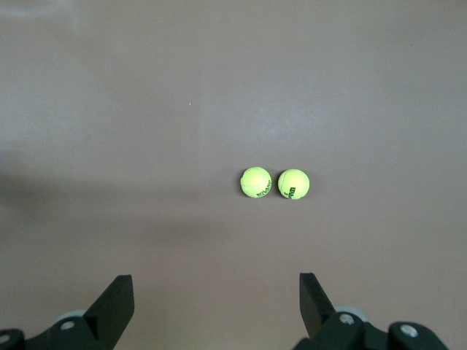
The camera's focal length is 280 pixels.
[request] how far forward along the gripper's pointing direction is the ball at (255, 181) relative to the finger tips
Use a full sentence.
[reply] Along the gripper's pointing direction, the ball at (255, 181) lies ahead of the fingertips by 0.429 m.
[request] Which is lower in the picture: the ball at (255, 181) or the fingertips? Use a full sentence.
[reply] The fingertips are lower in the picture.
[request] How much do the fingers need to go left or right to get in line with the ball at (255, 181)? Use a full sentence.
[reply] The off-center distance of the ball at (255, 181) from the gripper centerline is 0.057 m to the right.
